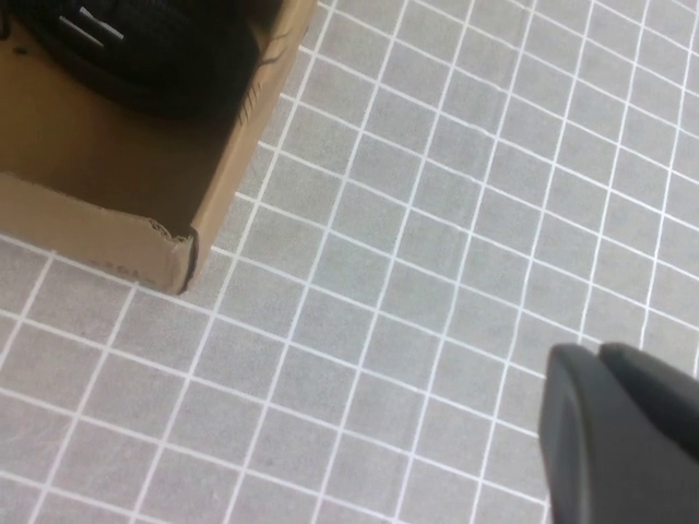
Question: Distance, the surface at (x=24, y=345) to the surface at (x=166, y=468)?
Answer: ~10.3 cm

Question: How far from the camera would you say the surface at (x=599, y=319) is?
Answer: ~46.8 cm

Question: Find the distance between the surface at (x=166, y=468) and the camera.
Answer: ~36.7 cm

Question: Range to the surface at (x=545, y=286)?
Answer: ~46.3 cm

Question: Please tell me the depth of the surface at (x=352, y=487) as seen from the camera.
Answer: ~39.3 cm

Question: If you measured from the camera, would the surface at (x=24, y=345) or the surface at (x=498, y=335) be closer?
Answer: the surface at (x=24, y=345)

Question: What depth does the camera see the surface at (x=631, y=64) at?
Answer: ~53.3 cm

